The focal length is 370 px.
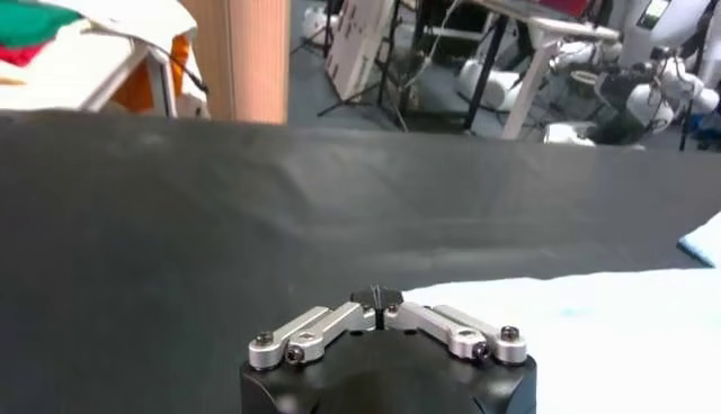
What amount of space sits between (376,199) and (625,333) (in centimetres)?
20.2

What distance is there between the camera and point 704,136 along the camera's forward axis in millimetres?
3052

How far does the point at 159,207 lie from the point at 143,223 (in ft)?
0.061

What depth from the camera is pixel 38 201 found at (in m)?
0.259

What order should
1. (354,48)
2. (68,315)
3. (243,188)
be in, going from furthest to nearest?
(354,48), (243,188), (68,315)

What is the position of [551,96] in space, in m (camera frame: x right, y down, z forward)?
(1.636, -0.960, 3.155)

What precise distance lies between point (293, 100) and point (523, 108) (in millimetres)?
1415

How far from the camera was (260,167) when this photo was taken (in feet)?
1.091

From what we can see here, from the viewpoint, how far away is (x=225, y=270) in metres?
0.239

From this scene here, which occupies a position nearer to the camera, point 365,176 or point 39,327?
point 39,327

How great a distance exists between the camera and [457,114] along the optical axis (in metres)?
2.540

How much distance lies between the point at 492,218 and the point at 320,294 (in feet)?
0.571

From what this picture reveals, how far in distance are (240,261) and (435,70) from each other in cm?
349.0

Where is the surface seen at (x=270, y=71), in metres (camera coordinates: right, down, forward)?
(-0.317, -0.480, 1.297)

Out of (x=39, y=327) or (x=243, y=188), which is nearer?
(x=39, y=327)

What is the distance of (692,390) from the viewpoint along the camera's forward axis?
0.218 m

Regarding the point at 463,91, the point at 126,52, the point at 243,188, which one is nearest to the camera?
the point at 243,188

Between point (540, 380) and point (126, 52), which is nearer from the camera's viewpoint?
point (540, 380)

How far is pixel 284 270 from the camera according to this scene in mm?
246

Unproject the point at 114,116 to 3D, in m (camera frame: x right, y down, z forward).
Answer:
(-0.243, -0.090, 0.361)

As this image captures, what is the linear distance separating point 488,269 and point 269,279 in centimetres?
15.9

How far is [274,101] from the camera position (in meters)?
1.341

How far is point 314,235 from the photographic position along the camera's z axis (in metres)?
0.276
